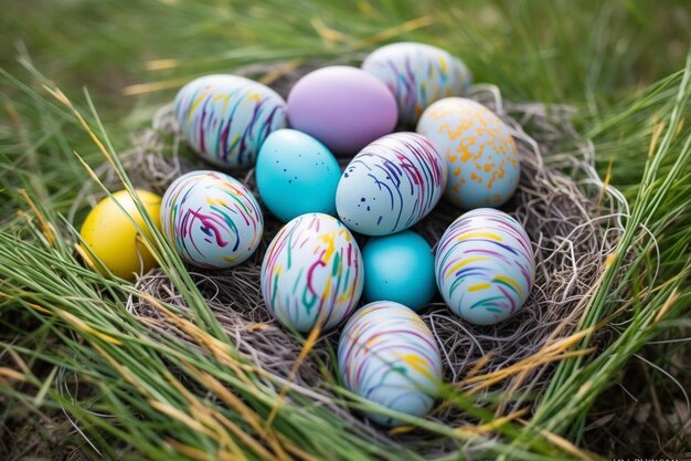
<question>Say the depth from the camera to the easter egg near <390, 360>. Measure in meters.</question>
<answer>0.394 m</answer>
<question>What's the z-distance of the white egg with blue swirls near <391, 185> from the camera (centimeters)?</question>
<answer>43.2 cm</answer>
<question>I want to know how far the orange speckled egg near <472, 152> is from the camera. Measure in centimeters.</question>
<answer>46.5 cm</answer>
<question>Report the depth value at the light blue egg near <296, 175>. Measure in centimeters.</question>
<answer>44.9 cm</answer>
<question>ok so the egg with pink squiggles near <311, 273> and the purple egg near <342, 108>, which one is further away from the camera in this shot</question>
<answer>The purple egg</answer>
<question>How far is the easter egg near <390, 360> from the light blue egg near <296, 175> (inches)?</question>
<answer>4.2 in</answer>
